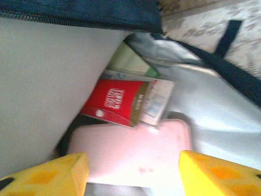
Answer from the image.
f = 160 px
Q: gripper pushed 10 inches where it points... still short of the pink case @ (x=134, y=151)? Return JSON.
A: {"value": false}
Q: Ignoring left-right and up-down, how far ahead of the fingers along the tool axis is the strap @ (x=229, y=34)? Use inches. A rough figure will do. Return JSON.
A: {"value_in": 10}
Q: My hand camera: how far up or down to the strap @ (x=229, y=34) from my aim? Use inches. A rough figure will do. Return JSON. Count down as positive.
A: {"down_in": -2}
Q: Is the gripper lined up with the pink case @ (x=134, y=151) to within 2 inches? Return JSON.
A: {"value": false}
